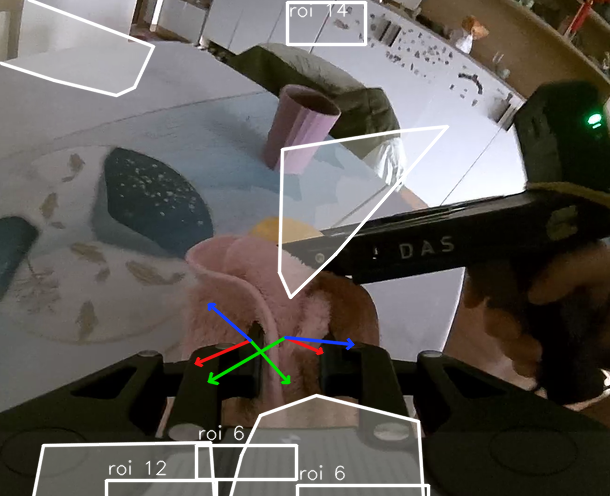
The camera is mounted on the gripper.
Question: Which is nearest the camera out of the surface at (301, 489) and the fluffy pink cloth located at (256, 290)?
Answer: The surface at (301, 489)

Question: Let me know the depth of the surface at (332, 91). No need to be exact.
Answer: ~30 inches

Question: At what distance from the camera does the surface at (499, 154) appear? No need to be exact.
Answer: ~68 inches

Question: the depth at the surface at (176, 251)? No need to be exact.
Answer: ~12 inches

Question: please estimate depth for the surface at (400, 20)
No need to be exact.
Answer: ~66 inches

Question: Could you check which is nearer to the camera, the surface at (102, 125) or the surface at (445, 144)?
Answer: The surface at (102, 125)

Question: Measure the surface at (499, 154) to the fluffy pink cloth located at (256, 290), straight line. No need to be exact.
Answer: ~80 inches

